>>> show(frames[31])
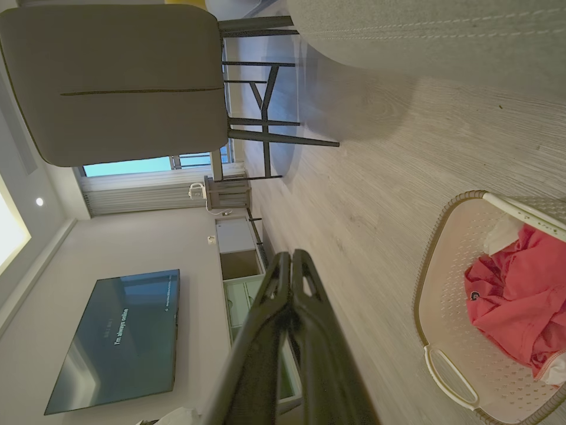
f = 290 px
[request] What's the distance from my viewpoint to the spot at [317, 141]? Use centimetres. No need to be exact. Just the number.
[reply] 106
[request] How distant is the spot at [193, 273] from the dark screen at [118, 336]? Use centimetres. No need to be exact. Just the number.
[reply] 82
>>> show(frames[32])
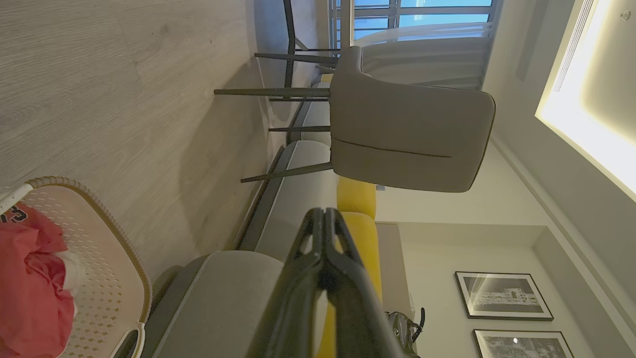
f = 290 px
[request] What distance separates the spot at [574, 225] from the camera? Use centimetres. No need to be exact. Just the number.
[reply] 227
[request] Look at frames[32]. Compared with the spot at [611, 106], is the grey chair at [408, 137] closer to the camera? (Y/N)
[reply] Y
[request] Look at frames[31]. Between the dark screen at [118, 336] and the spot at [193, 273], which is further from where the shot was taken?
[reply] spot at [193, 273]
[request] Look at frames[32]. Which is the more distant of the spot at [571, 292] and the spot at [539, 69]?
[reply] spot at [539, 69]
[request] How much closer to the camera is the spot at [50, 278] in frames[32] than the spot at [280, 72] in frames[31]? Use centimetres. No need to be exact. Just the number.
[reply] 125
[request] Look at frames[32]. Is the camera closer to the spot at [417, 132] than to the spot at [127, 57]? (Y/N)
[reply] N
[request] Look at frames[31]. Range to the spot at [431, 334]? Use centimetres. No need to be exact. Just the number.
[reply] 48
